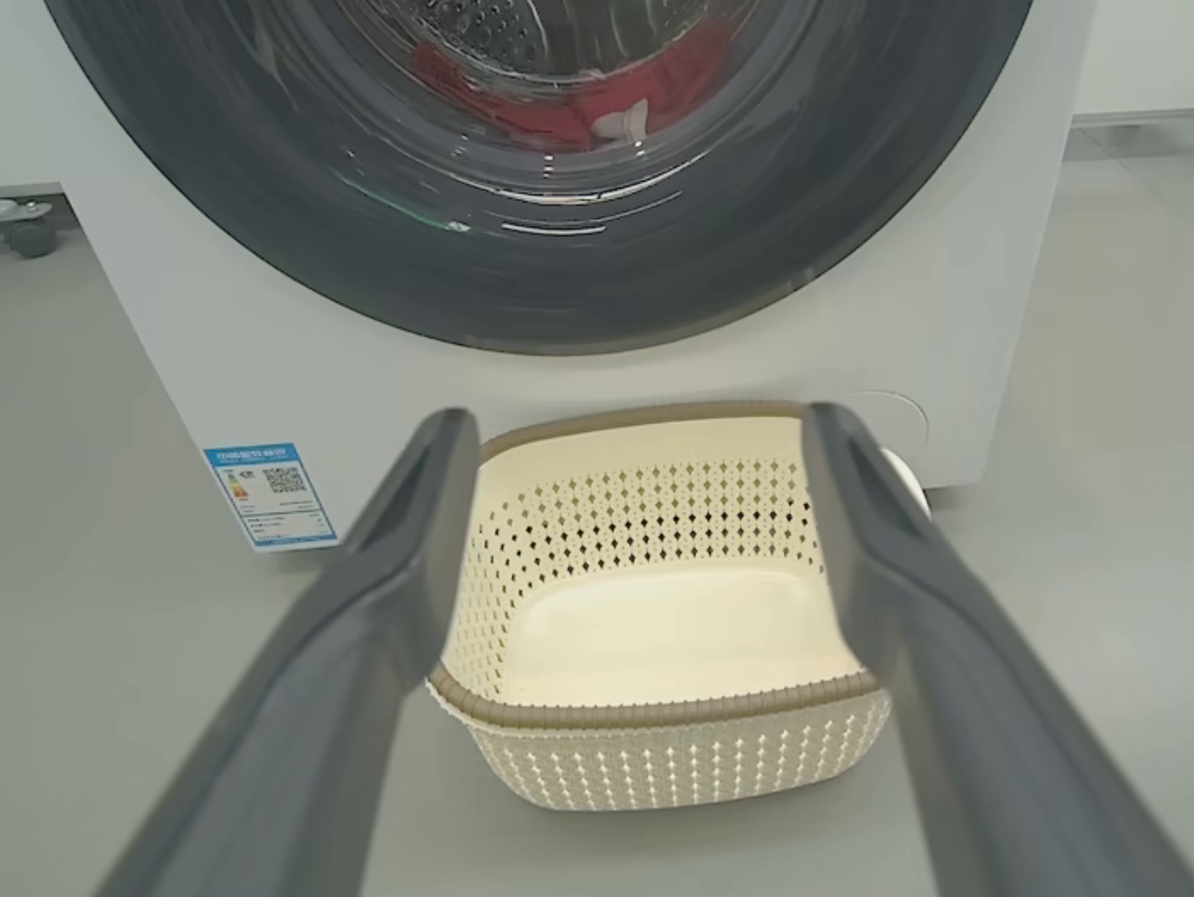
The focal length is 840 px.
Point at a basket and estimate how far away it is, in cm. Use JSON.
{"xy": [618, 722], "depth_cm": 40.2}
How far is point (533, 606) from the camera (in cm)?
62.2
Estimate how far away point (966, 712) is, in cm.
6.7
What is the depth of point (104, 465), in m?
0.796
